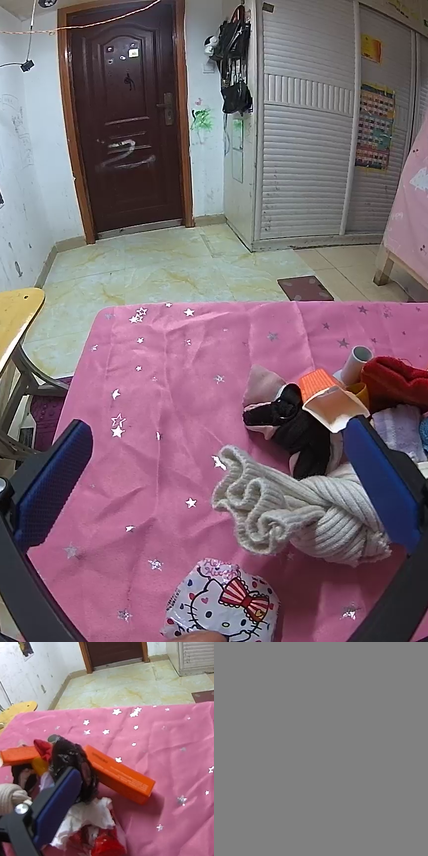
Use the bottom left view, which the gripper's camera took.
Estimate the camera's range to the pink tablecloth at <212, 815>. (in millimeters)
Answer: 164 millimeters
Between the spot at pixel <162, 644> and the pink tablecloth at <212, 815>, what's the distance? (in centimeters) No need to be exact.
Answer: 251 centimeters
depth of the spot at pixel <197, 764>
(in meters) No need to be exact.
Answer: 0.21 meters
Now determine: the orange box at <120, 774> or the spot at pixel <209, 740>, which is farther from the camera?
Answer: the spot at pixel <209, 740>
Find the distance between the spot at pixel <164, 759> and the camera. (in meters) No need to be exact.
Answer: 0.24 meters
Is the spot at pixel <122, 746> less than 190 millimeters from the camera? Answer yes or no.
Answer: no
